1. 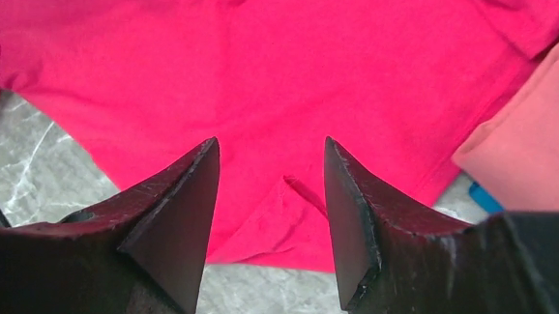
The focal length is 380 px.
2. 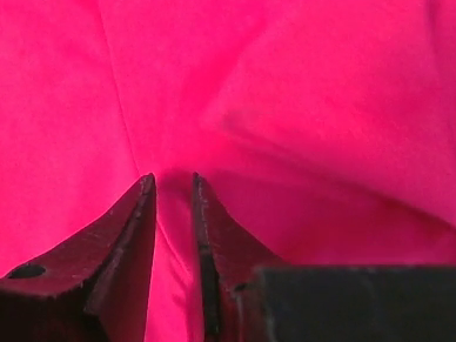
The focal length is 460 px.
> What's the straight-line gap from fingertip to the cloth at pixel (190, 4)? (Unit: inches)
2.4
